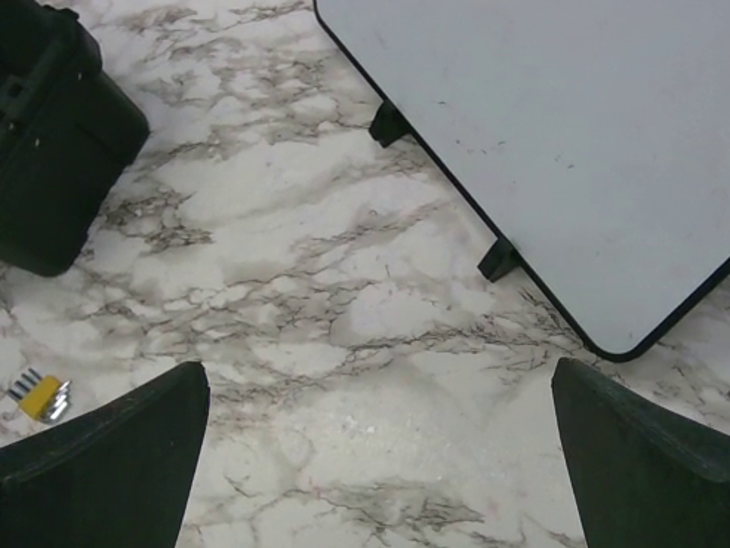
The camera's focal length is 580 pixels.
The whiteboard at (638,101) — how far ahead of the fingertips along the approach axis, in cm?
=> 18.9 centimeters
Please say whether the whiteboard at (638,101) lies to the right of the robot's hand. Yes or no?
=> Yes
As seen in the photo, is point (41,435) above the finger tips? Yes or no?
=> No
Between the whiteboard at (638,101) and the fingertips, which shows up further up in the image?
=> The whiteboard at (638,101)
